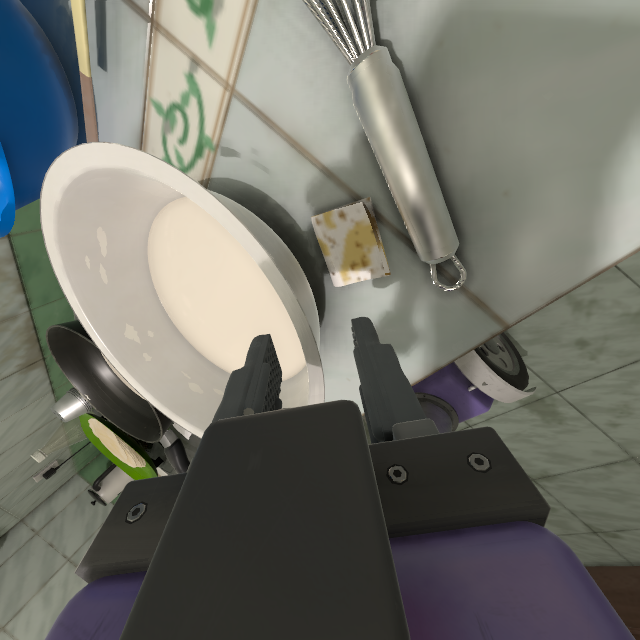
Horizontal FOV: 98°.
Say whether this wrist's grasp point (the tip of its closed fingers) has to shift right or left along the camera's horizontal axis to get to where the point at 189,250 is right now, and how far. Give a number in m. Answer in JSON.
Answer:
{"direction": "left", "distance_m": 0.104}

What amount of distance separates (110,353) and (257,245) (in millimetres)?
223

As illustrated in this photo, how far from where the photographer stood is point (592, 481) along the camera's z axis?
1.215 m

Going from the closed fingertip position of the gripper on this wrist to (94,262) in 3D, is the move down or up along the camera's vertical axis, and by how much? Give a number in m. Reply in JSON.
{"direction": "up", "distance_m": 0.062}

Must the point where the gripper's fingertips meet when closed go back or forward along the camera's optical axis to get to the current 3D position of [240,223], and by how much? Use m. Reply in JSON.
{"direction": "back", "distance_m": 0.035}

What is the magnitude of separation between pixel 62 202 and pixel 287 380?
0.203 metres

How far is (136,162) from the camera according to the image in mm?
131

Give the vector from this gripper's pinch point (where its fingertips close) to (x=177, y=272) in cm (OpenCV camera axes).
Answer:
(-12.4, -5.8, 9.1)

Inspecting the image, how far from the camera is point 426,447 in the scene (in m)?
0.066

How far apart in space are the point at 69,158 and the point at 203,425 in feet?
0.720

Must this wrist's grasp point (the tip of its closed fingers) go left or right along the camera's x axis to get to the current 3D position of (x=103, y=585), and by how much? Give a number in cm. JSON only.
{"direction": "left", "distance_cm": 3.9}

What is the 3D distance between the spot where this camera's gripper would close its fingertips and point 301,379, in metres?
0.087

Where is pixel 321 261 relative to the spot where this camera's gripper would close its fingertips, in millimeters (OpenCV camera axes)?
(4, -61, 60)

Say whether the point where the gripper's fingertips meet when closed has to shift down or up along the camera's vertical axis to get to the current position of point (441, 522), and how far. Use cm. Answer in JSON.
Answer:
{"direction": "down", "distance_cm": 2.3}

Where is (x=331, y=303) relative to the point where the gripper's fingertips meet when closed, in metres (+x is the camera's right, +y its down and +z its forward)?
(0.012, -0.029, 0.076)

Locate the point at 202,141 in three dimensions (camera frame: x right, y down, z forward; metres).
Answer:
(-0.088, -0.134, 0.209)

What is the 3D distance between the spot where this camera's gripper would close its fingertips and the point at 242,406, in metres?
0.062

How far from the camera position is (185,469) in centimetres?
43.9

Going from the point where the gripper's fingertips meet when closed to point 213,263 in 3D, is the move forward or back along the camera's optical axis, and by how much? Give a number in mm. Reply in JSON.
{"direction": "forward", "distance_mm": 66}

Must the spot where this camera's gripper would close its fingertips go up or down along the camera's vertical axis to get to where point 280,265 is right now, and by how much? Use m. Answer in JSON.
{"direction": "up", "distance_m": 0.045}
